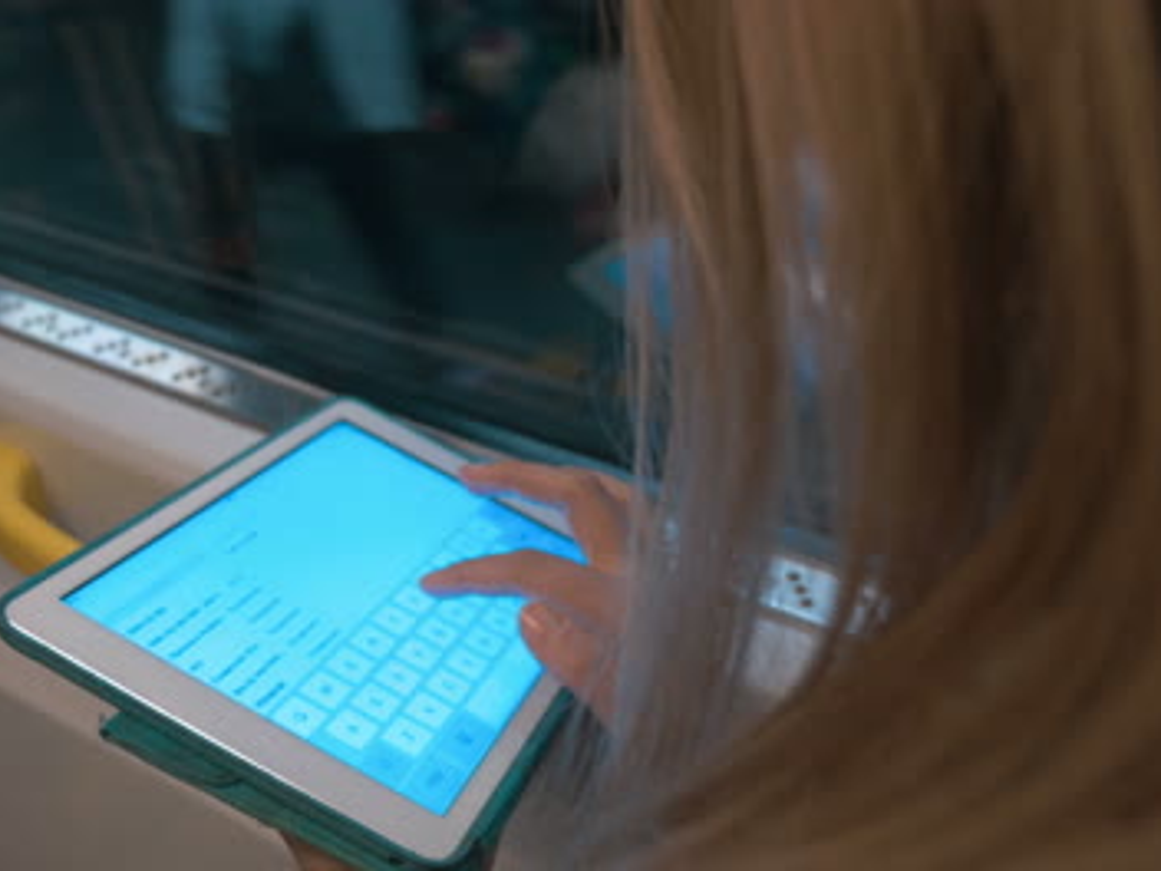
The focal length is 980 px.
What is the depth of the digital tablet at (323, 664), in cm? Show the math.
Edge pixels: (3, 598), (477, 870)
Real size ≈ 33.8 cm
Size in the image = sqrt((477 - 3)^2 + (870 - 598)^2) = 546 px
Depth = focal length * real size / size in the image = 980 * 33.8 / 546 = 60.7 cm
